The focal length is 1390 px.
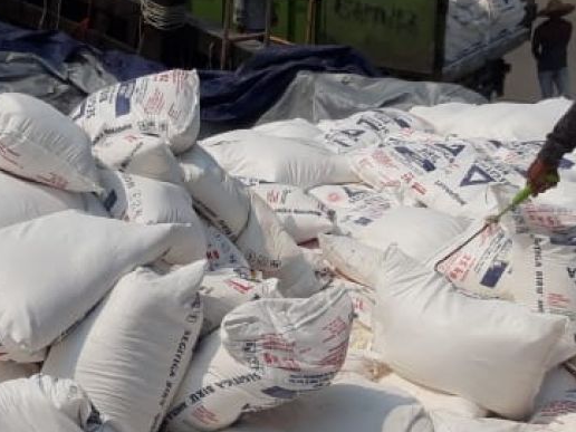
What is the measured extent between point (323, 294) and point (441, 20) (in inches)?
210

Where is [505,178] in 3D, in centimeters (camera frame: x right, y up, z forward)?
(78, 14, 503)

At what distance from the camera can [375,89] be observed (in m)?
6.75

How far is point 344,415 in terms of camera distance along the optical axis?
3441mm

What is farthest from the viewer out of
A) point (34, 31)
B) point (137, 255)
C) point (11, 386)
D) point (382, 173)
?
point (34, 31)

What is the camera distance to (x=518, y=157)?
5.41 m

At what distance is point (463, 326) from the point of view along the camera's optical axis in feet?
11.8

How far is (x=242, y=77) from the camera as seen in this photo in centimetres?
692

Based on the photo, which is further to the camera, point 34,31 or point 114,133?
point 34,31

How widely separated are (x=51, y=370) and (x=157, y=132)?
1.22 metres

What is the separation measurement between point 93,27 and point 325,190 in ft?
11.1

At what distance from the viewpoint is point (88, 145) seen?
3923 mm

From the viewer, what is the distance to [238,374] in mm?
3227

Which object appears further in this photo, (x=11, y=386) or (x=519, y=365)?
(x=519, y=365)

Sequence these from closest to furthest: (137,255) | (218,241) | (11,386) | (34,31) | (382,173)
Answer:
1. (11,386)
2. (137,255)
3. (218,241)
4. (382,173)
5. (34,31)

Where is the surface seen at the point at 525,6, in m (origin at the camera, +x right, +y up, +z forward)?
(1.68, 1.49, 9.87)

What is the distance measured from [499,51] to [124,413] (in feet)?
21.7

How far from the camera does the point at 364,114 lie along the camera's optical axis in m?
6.06

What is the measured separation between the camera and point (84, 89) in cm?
674

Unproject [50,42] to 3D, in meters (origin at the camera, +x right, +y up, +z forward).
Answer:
(-1.22, 0.89, 7.09)

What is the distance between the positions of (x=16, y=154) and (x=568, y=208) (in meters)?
2.10

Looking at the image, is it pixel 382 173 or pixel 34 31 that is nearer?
pixel 382 173

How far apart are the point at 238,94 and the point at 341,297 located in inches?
143
